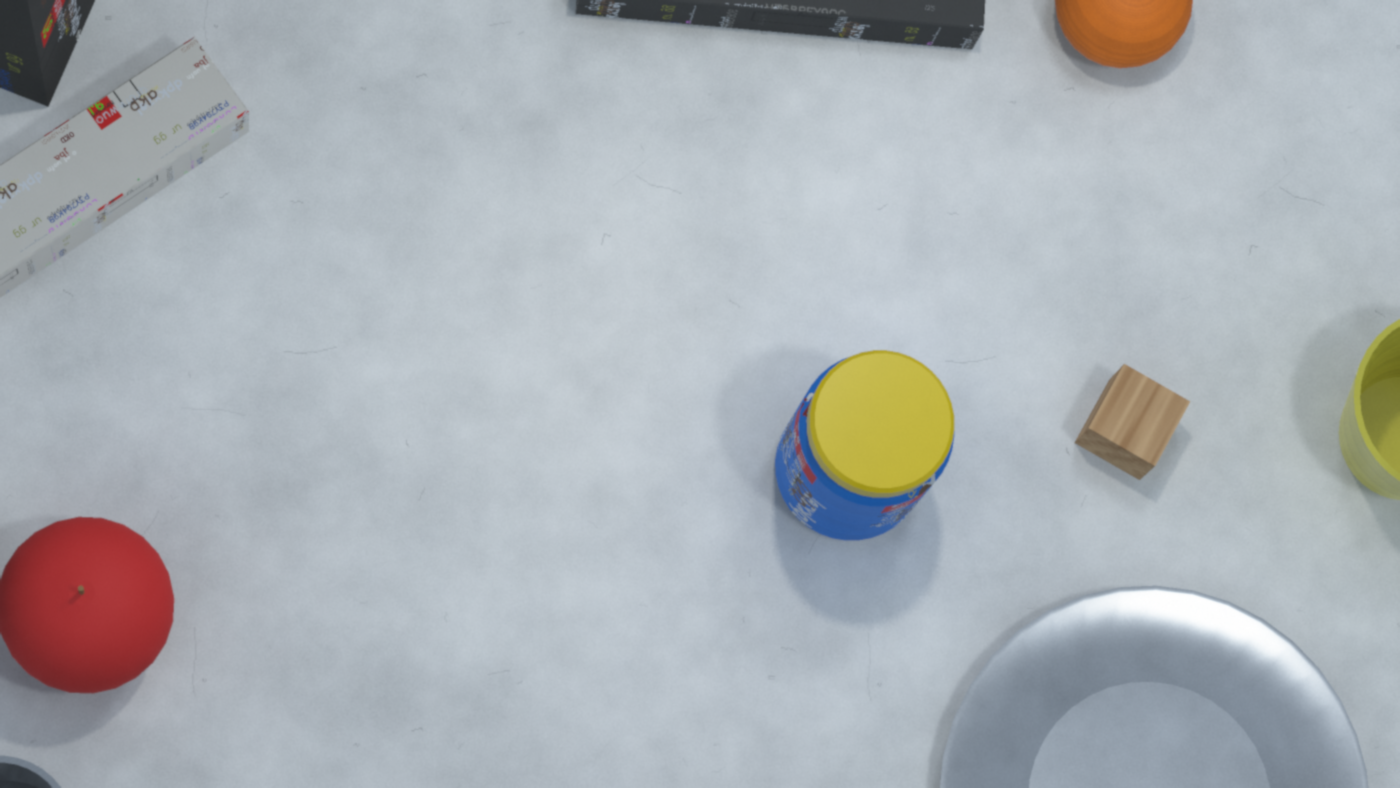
What's the depth of the surface at (116, 193) in this frame? (in centimeters) -> Roughly 188 cm from the viewpoint.
how far is it the cube at (1132, 422) to the jar at (865, 445)
(in centimeters) -> 16 cm or so.
What depth does the camera see the jar at (865, 445) at? (in centimeters) -> About 181 cm.
How far is the cube at (1132, 422) from me, looking through this camera? (in centimeters) -> 191 cm from the camera.
Less than 400 cm from the camera: is that where the surface at (911, 611) is? Answer yes or no. -> Yes
Tell me how far into the scene the surface at (995, 475) sits, measured from the camera. (in centimeters) -> The surface at (995, 475) sits about 193 cm away.
is the camera less than 310 cm away from the surface at (179, 264)
Answer yes or no. -> Yes
